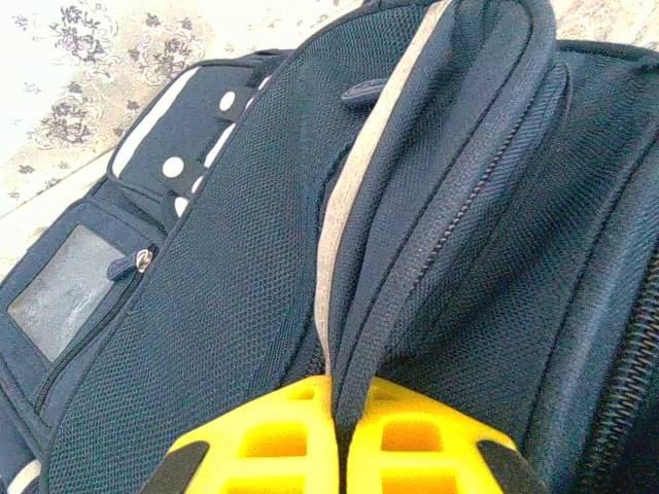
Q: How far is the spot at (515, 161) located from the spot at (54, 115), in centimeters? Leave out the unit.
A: 41.4
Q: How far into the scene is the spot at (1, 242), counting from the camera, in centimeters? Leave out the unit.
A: 37.4
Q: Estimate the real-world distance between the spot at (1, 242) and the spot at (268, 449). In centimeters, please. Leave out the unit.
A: 43.0
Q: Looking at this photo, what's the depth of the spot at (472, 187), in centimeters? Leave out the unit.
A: 6.9
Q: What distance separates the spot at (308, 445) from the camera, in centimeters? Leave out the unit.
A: 6.3
